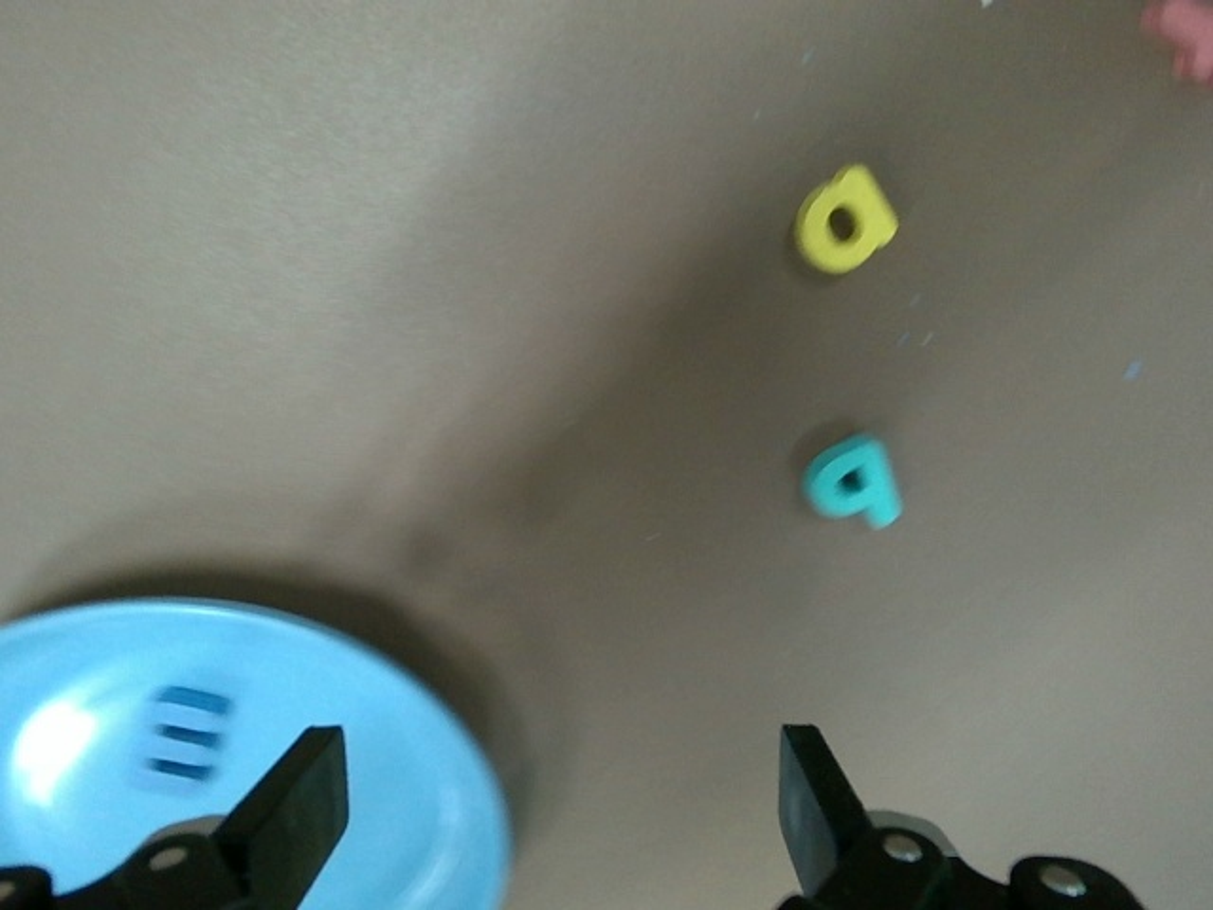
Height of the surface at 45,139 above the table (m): 0.000
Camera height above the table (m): 0.219
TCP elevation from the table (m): 0.085
